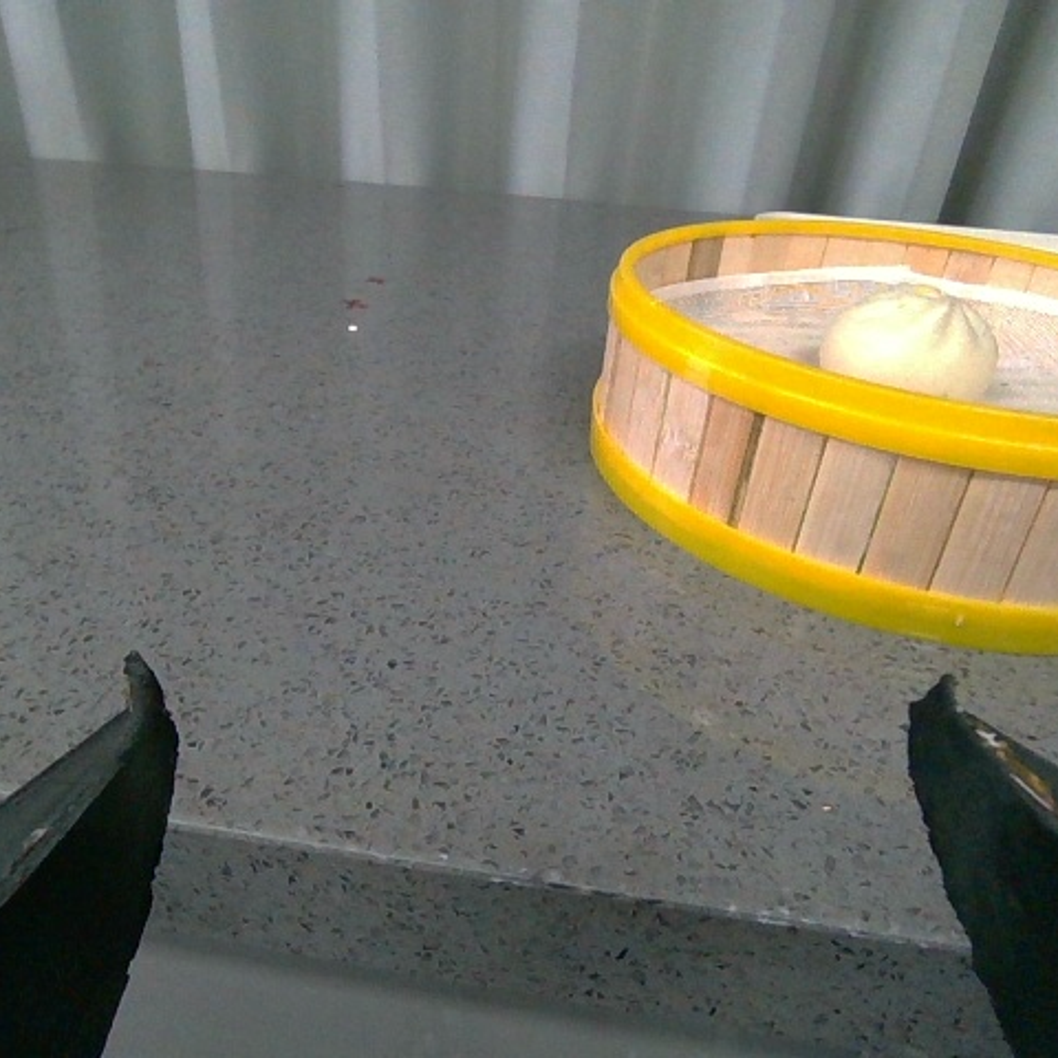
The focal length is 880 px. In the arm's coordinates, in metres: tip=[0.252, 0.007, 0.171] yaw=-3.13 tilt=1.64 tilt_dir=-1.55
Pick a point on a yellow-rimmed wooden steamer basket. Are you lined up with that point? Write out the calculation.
Yellow-rimmed wooden steamer basket: pixel (854, 497)
Spot straight below the gripper: below the image
Offset right in the image: about 0.097 m
Offset up in the image: about 0.131 m
Image right, in the arm's axes = (cos(yaw), sin(yaw)) = (cos(-3.13), sin(-3.13)) = (-1.000, -0.012)
Image up, in the arm's axes = (-sin(yaw), cos(yaw)) = (0.012, -1.000)
Move = offset right * image right + offset up * image up = 0.097 * (-1.000, -0.012) + 0.131 * (0.012, -1.000) = (-0.095, -0.132) m
Target = tip + move = (0.252, 0.007) + (-0.095, -0.132) = (0.157, -0.125) m
Length of the move = sqrt((-0.095)^2 + (-0.132)^2) = 0.163 m
Lined up (within 0.02 m)? 0.163 >= 0.02, so no
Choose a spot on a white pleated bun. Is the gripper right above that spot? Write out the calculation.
White pleated bun: pixel (911, 338)
Spot straight below the gripper: below the image
Offset right in the image: about 0.144 m
Offset up in the image: about 0.213 m
Image right, in the arm's axes = (cos(yaw), sin(yaw)) = (cos(-3.13), sin(-3.13)) = (-1.000, -0.012)
Image up, in the arm's axes = (-sin(yaw), cos(yaw)) = (0.012, -1.000)
Move = offset right * image right + offset up * image up = 0.144 * (-1.000, -0.012) + 0.213 * (0.012, -1.000) = (-0.141, -0.215) m
Target = tip + move = (0.252, 0.007) + (-0.141, -0.215) = (0.111, -0.208) m
Length of the move = sqrt((-0.141)^2 + (-0.215)^2) = 0.257 m
Lined up (within 0.02 m)? 0.257 >= 0.02, so no
